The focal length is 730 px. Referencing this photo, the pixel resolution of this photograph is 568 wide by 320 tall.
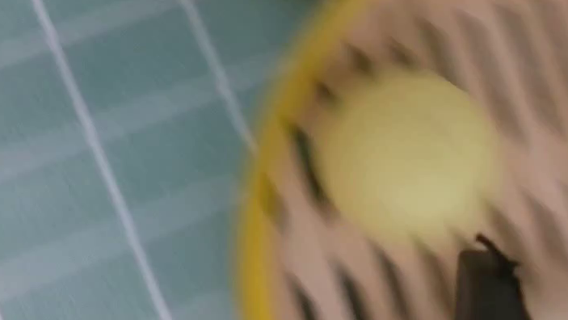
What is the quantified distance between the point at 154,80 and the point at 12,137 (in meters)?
0.052

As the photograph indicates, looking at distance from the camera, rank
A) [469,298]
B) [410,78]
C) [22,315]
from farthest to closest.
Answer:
[22,315] > [410,78] > [469,298]

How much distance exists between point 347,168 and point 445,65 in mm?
57

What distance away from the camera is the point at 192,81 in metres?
0.268

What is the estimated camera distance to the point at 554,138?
0.246 m

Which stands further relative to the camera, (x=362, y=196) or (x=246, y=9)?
(x=246, y=9)

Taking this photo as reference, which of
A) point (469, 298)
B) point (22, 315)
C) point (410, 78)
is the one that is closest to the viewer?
point (469, 298)

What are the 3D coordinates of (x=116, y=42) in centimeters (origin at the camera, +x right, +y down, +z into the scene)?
(-6.0, -4.3, 26.7)

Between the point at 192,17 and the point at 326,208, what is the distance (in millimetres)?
92

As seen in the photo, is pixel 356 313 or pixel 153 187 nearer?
pixel 356 313

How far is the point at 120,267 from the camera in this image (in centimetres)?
25.6

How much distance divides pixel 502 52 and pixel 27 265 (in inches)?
6.95

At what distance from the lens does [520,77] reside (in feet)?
0.809

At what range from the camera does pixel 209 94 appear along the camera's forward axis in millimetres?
268

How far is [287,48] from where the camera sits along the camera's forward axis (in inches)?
10.76

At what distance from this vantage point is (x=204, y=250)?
10.21 inches

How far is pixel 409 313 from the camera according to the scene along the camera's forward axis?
0.230 metres

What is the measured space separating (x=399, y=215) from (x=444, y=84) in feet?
0.142

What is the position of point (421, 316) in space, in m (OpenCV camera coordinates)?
(0.043, 0.049, 0.230)

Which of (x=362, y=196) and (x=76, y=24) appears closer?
(x=362, y=196)

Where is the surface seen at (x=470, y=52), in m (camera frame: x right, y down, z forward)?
(0.064, -0.037, 0.245)

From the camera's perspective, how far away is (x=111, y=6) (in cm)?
27.0

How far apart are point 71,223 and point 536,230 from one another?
15.7 cm
